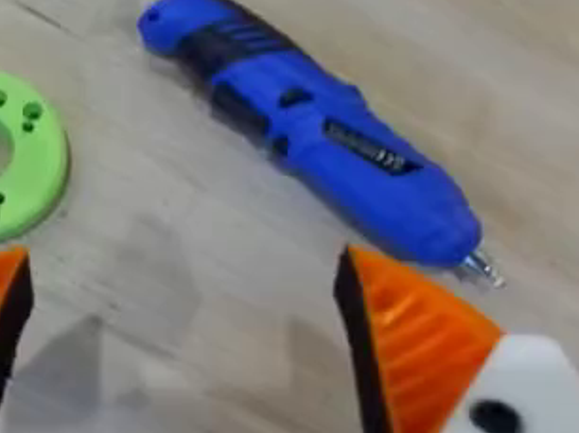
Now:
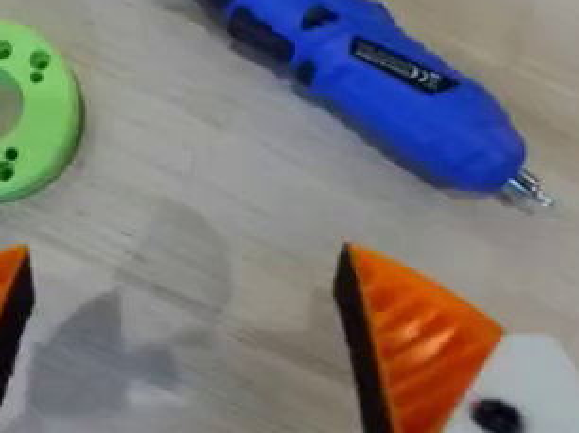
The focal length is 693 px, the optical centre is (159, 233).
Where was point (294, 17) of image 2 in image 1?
[272, 96]
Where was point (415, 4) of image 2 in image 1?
[386, 87]
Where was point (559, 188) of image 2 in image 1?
[510, 268]
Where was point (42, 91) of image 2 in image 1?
[32, 141]
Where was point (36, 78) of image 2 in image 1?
[28, 128]
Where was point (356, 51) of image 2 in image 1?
[328, 132]
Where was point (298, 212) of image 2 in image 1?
[269, 274]
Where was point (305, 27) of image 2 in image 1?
[282, 105]
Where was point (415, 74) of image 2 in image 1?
[381, 157]
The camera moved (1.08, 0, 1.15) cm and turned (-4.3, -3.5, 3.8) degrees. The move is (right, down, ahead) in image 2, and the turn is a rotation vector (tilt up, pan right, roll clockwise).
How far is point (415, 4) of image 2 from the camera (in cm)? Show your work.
Same point in image 1: (386, 87)
Lens distortion: small
Without the rotation = (386, 87) rotated by (4.3, 3.5, -3.8) degrees = (427, 11)
Disparity in x = 427 − 415 = 12 px
Pixels from centre = 427 − 159 = 268 px
Depth = (focal length × move right − pixels from centre × move ahead) ÷ disparity = (693 × 1.08 − 268 × 1.15) ÷ 12 = (748.44 − 308.2) ÷ 12 = 440.24 ÷ 12 = 36.7 cm
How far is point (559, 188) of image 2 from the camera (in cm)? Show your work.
Same point in image 1: (510, 268)
Lens distortion: small
Without the rotation = (510, 268) rotated by (4.3, 3.5, -3.8) degrees = (565, 191)
Disparity in x = 565 − 559 = 6 px, too small to triangulate
Estimated depth ≈ 35.0 cm
